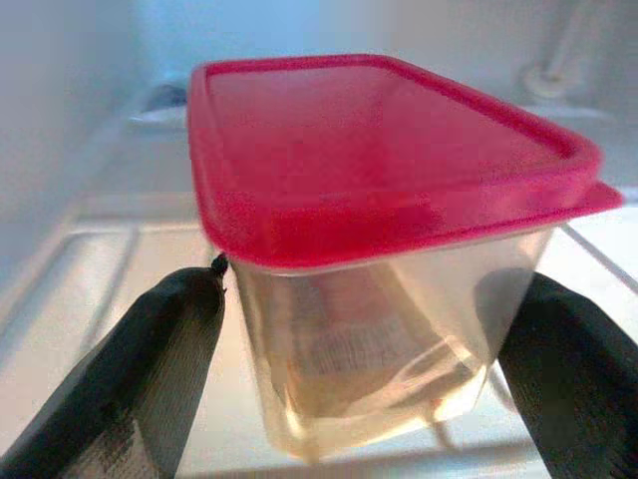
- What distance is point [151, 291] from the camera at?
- It's about 3.1 in away.
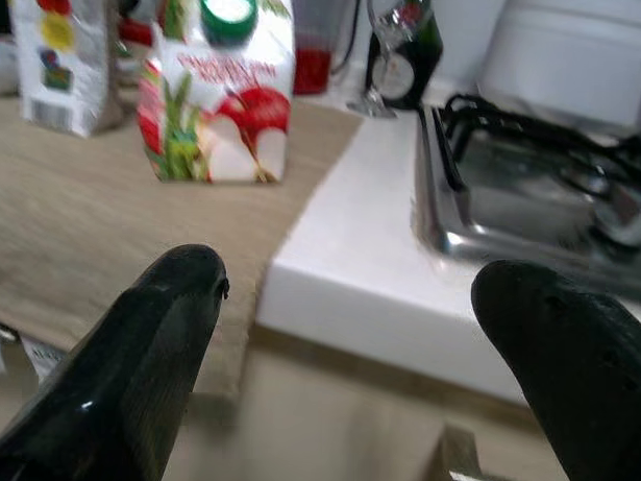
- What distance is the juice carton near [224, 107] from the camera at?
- It's about 8.3 in away.
